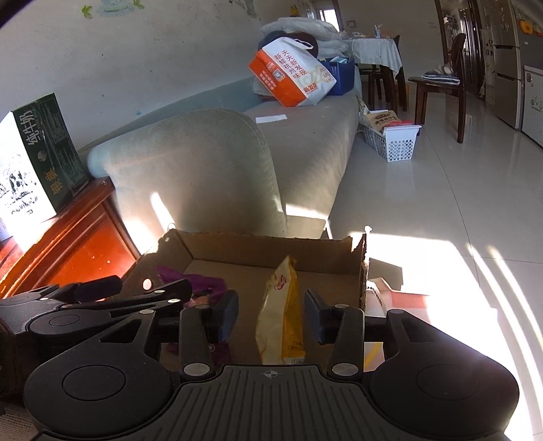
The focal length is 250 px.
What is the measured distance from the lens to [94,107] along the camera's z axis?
61.4cm

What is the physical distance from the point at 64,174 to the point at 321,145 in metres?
0.608

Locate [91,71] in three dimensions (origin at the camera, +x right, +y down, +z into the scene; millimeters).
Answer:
(-610, -554, 556)

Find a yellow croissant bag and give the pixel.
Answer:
[282, 319]

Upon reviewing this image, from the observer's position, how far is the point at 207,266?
14.98 inches

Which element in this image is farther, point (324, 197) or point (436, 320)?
point (324, 197)

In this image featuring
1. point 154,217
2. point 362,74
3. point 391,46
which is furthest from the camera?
point 362,74

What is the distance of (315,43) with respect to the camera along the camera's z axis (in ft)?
4.474

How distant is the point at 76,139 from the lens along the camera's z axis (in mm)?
584

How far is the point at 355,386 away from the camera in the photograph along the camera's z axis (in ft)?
0.163

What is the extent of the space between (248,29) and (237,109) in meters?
0.790

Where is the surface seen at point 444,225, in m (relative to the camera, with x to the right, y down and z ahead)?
(0.637, -0.038, 0.782)

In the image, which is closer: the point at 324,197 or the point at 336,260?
the point at 336,260

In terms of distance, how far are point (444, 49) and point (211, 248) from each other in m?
4.650

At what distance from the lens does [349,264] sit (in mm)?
290

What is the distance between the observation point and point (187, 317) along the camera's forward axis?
0.286 feet

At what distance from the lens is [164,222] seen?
382mm

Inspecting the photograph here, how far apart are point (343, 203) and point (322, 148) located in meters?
0.430
